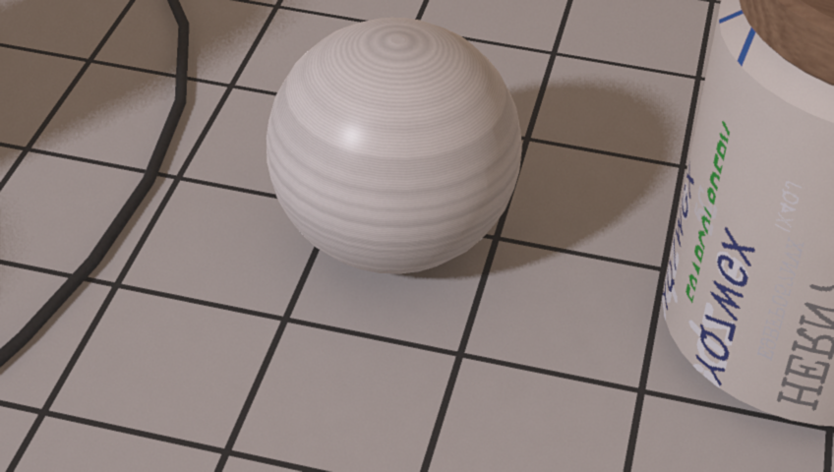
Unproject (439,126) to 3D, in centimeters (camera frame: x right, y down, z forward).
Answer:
(0.5, -2.7, 37.1)

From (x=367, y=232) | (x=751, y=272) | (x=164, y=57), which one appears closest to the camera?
(x=751, y=272)

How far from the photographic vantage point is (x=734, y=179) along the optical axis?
34.5 cm

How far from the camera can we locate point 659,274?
0.42 metres

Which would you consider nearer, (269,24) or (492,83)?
(492,83)

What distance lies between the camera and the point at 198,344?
39.1cm

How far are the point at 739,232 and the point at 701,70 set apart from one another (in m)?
0.15

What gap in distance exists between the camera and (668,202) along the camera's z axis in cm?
44.1

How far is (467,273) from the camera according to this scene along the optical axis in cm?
41.5

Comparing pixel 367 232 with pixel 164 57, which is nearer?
pixel 367 232

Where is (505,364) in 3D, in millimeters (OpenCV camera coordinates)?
(22, 33, 390)

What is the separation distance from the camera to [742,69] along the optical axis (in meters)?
0.33

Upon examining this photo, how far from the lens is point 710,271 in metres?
0.36

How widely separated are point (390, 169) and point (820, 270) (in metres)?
0.10

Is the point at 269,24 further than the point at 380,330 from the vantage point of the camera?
Yes

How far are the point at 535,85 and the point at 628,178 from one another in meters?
0.05

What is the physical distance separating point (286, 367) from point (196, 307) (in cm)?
3.2

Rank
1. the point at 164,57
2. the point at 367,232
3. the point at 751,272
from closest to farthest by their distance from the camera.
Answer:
the point at 751,272
the point at 367,232
the point at 164,57

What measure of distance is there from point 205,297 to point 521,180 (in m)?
0.10

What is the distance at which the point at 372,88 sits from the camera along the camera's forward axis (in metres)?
0.37

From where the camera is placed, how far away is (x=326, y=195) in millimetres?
376

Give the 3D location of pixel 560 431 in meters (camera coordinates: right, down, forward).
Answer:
(0.035, 0.048, 0.374)

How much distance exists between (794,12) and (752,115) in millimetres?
27
